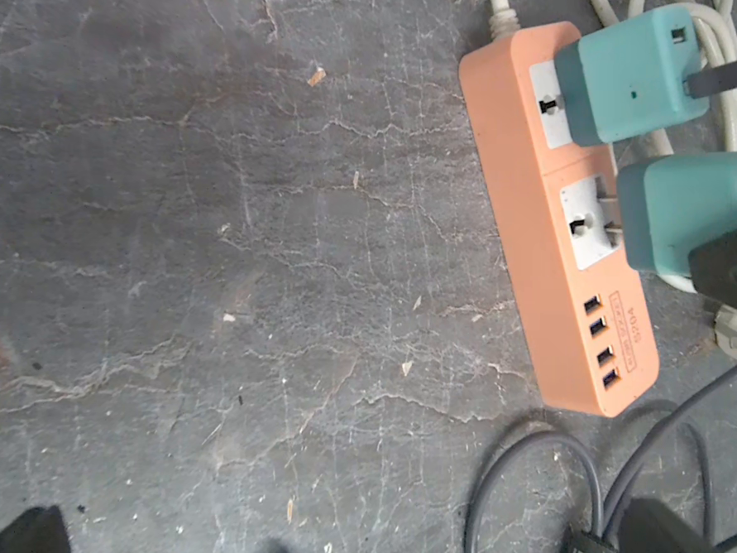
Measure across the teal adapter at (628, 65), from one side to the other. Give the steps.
Actual span ≈ 4.1 cm
Opposite edges: (618, 23), (646, 133)
Apparent span = √((646 - 618)² + (133 - 23)²) = 114 px
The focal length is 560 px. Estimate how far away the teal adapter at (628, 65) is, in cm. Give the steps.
Depth = focal length · actual span / apparent span = 560 · 4.1 / 114 = 20.1 cm
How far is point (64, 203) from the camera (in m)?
0.16
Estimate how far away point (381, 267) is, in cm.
21.8
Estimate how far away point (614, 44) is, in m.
0.21
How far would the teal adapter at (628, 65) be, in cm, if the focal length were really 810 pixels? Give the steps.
Depth = focal length · actual span / apparent span = 810 · 4.1 / 114 = 29.1 cm
